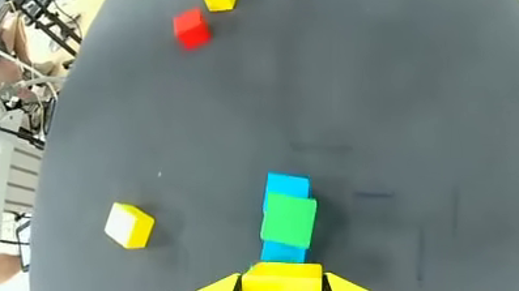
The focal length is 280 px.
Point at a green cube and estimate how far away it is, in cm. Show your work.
Pixel: (290, 215)
Edge pixels: (264, 215), (312, 224)
Size in the image = sqrt((312 - 264)^2 + (224 - 215)^2) = 49 px
Real size ≈ 3.0 cm
Depth = focal length * real size / size in the image = 280 * 3.0 / 49 = 17.1 cm
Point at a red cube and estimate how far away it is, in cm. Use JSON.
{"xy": [192, 30], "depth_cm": 24.5}
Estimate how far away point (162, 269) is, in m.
0.23
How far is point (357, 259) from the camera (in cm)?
21.4
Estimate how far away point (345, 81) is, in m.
0.24
